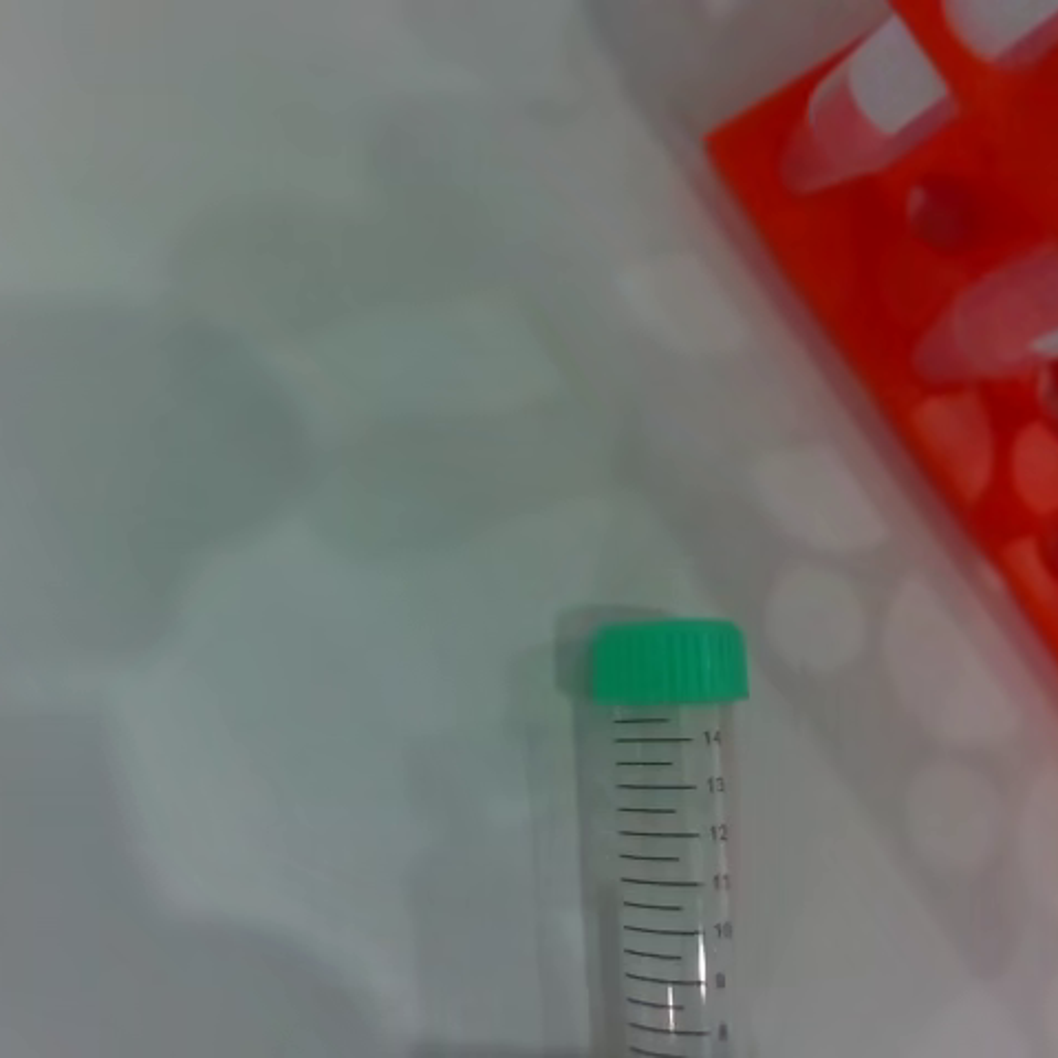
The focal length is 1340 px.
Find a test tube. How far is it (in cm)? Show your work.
Location: (668, 677)
Edge pixels: (582, 838), (730, 839)
Span in the image = √((730 - 582)² + (839 - 838)²) = 148 px
True span ≈ 2.1 cm
Depth = focal length × true span / span in the image = 1340 × 2.1 / 148 = 19.0 cm
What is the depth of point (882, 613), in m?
0.20
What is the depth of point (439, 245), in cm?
19.7
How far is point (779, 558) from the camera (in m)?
0.20
